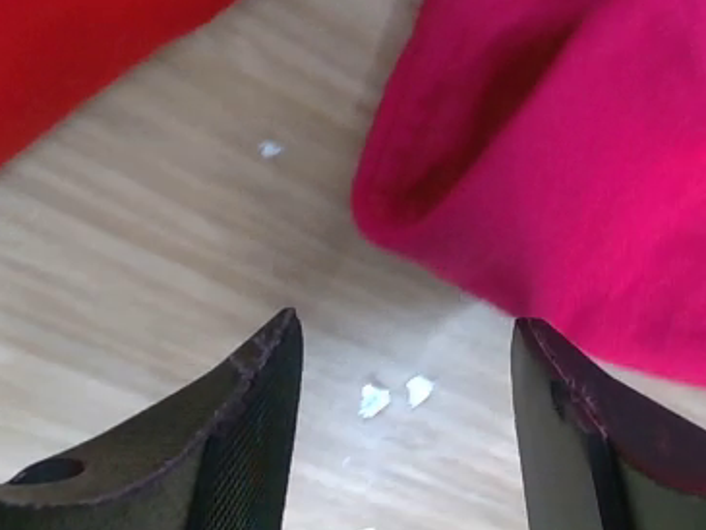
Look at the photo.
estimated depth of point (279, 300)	15.6 centimeters
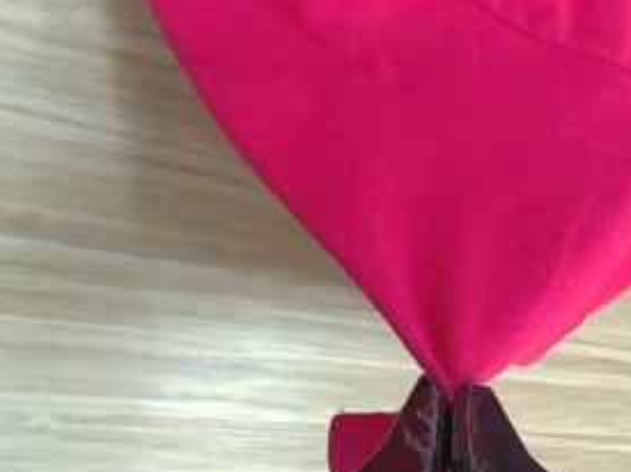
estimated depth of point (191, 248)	22.7 centimeters
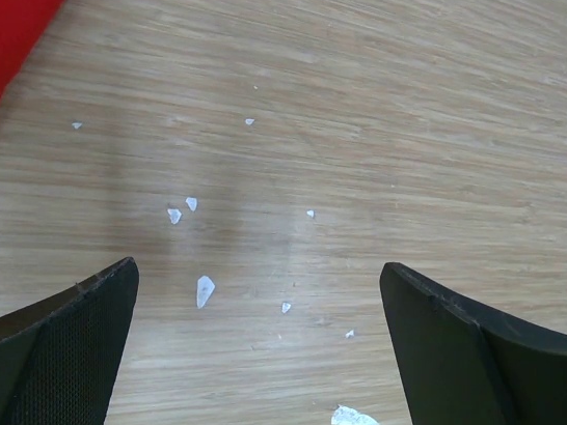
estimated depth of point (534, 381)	6.8 centimeters
